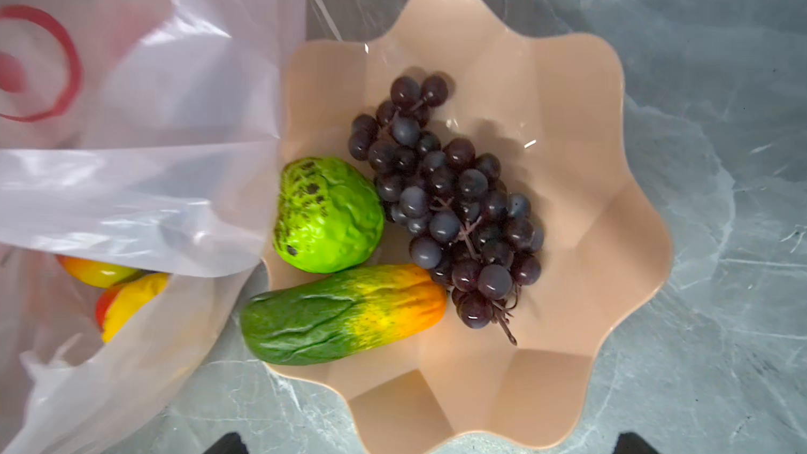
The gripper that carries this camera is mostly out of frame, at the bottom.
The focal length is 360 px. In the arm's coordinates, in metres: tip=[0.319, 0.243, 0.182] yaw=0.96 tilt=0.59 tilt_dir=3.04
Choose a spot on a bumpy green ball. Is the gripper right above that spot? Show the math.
Bumpy green ball: pixel (328, 216)
Spot straight below the gripper: (499, 338)
Error right in the image ≈ -0.086 m
Error up in the image ≈ 0.070 m
Image right, in the arm's axes = (cos(yaw), sin(yaw)) = (cos(0.96), sin(0.96)) = (0.574, 0.819)
Image up, in the arm's axes = (-sin(yaw), cos(yaw)) = (-0.819, 0.574)
Move = error right × image right + error up × image up = -0.086 × (0.574, 0.819) + 0.070 × (-0.819, 0.574) = (-0.107, -0.030) m
Goal = tip + move = (0.319, 0.243) + (-0.107, -0.030) = (0.212, 0.213) m
Distance to move = √((-0.107)² + (-0.030)²) = 0.111 m
Lined up (within 0.02 m)? 0.111 ≥ 0.02, so no
